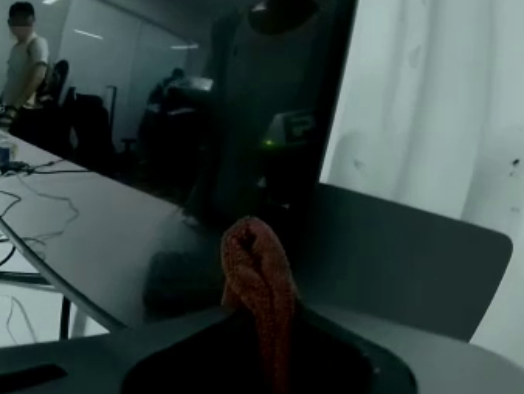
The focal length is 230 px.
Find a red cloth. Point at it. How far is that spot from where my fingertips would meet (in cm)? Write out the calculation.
Where the fingertips would meet: at (265, 297), depth ≈ 10.7 cm
Red cloth: at (258, 273), depth ≈ 9.5 cm
Forward = object depth − fingertip depth = 9.5 − 10.7 = -1.2 cm
Right of the fingertips ≈ -0.2 cm
Down from the fingertips ≈ -1.7 cm
Straight-line distance = √(forward² + right² + down²) = √((-1.2)² + (-0.2)² + (-1.7)²) = 2.1 cm
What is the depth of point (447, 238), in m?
0.189
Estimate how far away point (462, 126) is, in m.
0.318
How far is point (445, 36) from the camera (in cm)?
30.4
